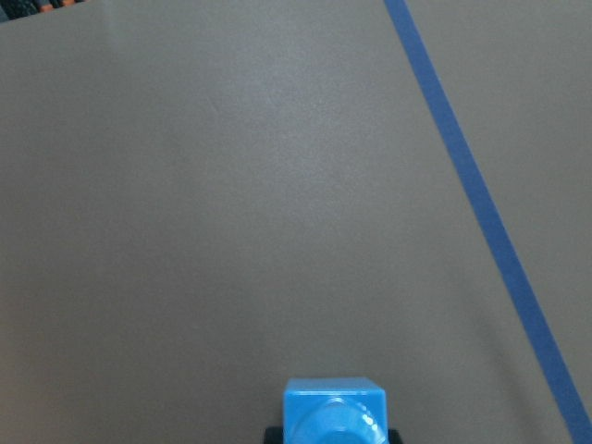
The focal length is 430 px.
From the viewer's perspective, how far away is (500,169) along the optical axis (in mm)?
195

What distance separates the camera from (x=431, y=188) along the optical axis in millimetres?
192

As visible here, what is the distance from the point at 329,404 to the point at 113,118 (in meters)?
0.155

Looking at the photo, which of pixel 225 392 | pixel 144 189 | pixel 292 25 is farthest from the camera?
pixel 292 25

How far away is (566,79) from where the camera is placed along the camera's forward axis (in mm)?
207

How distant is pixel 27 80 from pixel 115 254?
98 millimetres

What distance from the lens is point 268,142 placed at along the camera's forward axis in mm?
196

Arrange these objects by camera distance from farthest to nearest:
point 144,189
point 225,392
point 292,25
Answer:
point 292,25 → point 144,189 → point 225,392

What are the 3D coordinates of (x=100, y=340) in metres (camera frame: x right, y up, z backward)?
(-0.080, -0.049, -0.173)

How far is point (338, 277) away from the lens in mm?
181

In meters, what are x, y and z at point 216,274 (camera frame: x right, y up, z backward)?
(-0.034, -0.023, -0.180)

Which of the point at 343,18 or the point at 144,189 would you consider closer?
the point at 144,189

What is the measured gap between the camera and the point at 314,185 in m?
0.191

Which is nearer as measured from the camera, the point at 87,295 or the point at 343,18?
the point at 87,295

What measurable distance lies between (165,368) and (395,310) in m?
0.096

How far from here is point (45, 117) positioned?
19.7cm

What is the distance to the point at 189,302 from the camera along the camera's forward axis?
0.177 m

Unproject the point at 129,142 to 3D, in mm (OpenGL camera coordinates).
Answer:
(-77, 35, -195)

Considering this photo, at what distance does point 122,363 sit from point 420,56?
0.632 feet

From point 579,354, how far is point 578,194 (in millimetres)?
70

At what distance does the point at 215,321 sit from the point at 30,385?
0.076 m

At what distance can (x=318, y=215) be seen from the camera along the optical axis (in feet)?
0.616
